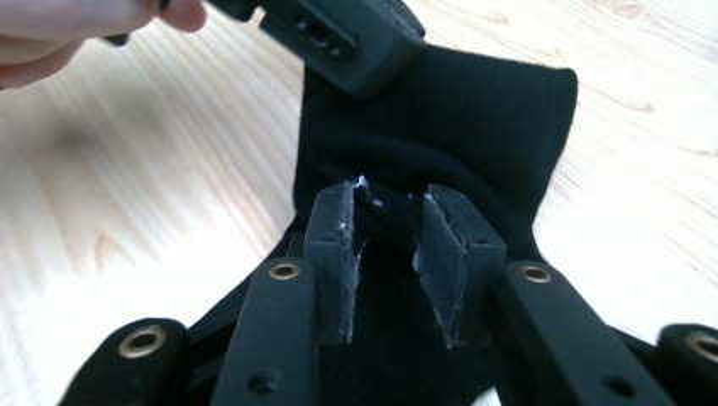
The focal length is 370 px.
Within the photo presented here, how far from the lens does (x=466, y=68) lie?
93mm

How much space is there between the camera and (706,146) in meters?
0.16

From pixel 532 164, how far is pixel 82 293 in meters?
0.16

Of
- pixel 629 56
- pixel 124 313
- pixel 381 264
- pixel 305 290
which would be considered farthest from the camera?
pixel 629 56

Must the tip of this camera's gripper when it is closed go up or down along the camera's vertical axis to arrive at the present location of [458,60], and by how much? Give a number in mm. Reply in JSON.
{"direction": "up", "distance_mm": 45}

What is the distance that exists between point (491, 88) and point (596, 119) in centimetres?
10.4

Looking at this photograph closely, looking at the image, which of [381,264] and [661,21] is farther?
[661,21]

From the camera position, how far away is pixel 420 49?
0.297 feet

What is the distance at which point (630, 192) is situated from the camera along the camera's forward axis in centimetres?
14.9

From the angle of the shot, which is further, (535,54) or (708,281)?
(535,54)

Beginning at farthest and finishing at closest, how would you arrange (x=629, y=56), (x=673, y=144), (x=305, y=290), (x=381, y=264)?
1. (x=629, y=56)
2. (x=673, y=144)
3. (x=381, y=264)
4. (x=305, y=290)

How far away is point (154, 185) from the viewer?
155 mm

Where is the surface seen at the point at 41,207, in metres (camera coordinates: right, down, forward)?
(-0.131, 0.001, 0.152)

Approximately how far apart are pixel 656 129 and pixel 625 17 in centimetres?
7.8

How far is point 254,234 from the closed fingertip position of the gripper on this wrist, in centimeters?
5.9

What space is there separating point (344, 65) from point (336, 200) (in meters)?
0.03

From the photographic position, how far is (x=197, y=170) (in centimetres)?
15.9

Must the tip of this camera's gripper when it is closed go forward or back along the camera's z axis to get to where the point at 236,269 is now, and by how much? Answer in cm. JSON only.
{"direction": "forward", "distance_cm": 2.5}

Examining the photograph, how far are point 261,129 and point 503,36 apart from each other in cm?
13.6

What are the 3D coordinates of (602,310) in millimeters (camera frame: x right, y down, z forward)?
(85, 37, 127)

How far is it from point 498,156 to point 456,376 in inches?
2.39

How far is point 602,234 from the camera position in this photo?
141 mm

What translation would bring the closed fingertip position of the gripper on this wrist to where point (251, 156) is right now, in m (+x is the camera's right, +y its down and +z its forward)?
(-0.055, -0.029, 0.049)

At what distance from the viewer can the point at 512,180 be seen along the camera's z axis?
0.10 m

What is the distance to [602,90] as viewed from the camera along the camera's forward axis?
0.17 metres

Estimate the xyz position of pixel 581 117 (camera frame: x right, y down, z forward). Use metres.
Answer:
(0.103, -0.040, 0.167)

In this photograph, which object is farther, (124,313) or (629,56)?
(629,56)
